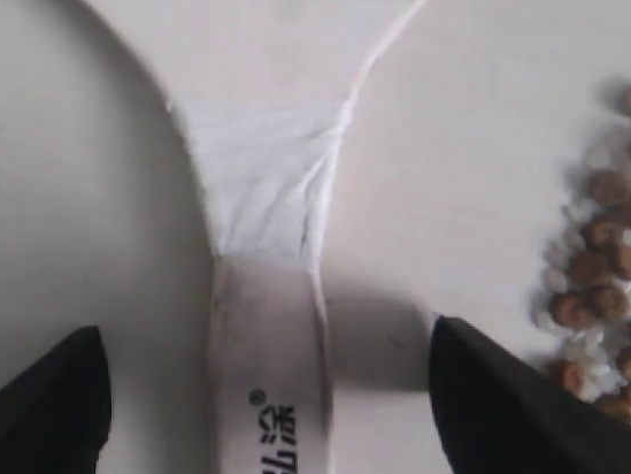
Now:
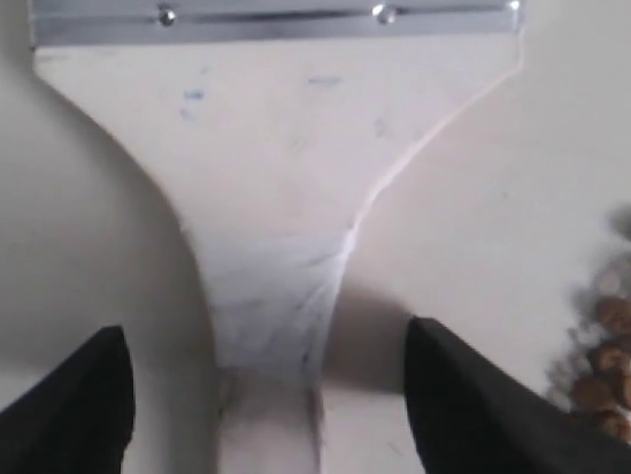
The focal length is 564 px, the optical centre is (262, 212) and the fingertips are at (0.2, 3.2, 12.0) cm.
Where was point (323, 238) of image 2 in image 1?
[318, 110]
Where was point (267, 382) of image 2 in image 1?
[265, 269]
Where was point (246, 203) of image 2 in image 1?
[236, 72]
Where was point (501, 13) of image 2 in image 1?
out of view
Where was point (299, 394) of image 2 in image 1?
[299, 278]
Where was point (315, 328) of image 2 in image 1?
[313, 206]
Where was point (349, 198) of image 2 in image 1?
[345, 68]
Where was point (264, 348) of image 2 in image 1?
[260, 230]
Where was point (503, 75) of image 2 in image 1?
out of view
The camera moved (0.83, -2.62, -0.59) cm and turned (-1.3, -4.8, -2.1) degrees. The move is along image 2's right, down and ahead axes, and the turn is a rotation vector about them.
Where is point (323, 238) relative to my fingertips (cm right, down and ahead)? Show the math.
Match in image 1: (318, 110)
Lens distortion: small
With the camera's turn undone = (318, 110) rotated by (1.3, 4.8, 2.1) degrees = (371, 98)
Disparity in y = 98 - 238 = -140 px
Pixels from centre = 98 - 212 = -114 px
Depth = (focal length × move down - pixels from centre × move ahead) / disparity = (564 × (-2.62) - (-114) × (-0.59)) / (-140) = (-1477.68 - 67.26) / (-140) = -1544.94 / (-140) = 11.0 cm
Right of the camera = (x - centre x) × depth / focal length = (323 - 262) × 11.0 / 564 = 1.2 cm
Down from the camera = (y - centre y) × depth / focal length = (238 - 212) × 11.0 / 564 = 0.5 cm
Offset = (right, down, depth) - fingertips = (1.2, 0.5, 11.0) - (0.2, 3.2, 12.0) = (1.0, -2.7, -1.0) cm
Is that point where the fingertips would close? no
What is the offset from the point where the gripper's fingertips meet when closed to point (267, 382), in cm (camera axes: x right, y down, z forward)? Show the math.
Match in image 1: (265, 269)
Lens distortion: small
With the camera's turn undone = (265, 269) rotated by (1.3, 4.8, 2.1) degrees = (310, 257)
Disparity in y = 257 - 382 = -125 px
Pixels from centre = 257 - 212 = 45 px
Depth = (focal length × move down - pixels from centre × move ahead) / disparity = (564 × (-2.62) - 45 × (-0.59)) / (-125) = (-1477.68 - (-26.55)) / (-125) = -1451.13 / (-125) = 11.6 cm
Right of the camera = (x - centre x) × depth / focal length = (267 - 262) × 11.6 / 564 = 0.1 cm
Down from the camera = (y - centre y) × depth / focal length = (382 - 212) × 11.6 / 564 = 3.5 cm
Offset = (right, down, depth) - fingertips = (0.1, 3.5, 11.6) - (0.2, 3.2, 12.0) = (-0.1, 0.3, -0.4) cm
Is that point where the fingertips would close? yes
